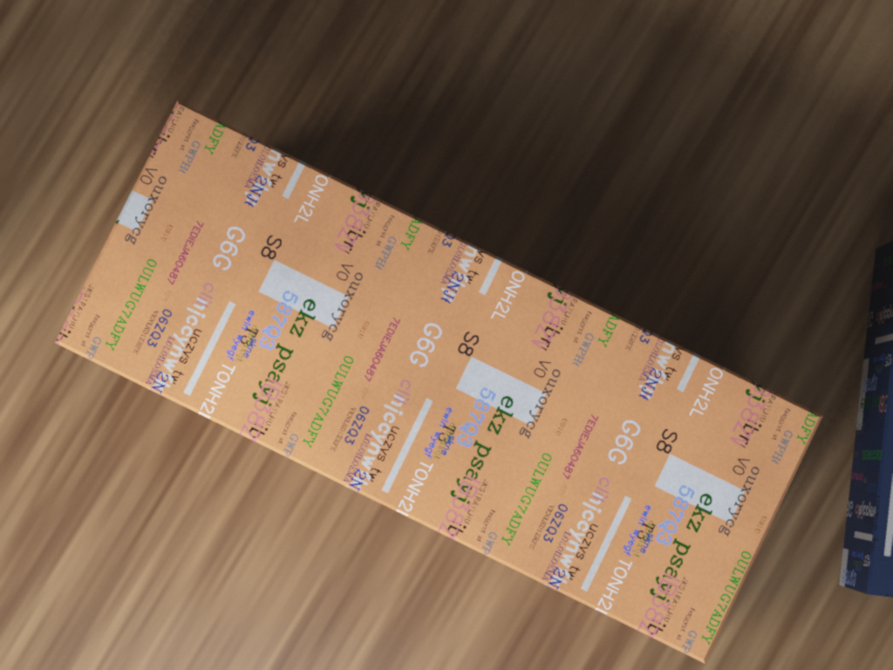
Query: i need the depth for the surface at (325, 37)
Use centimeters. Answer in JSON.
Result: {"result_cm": 53.1}
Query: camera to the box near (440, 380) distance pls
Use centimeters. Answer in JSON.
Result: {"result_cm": 42.7}
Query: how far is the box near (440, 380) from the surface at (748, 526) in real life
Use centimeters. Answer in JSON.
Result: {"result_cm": 8.2}
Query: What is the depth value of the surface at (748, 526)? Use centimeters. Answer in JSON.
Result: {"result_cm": 42.4}
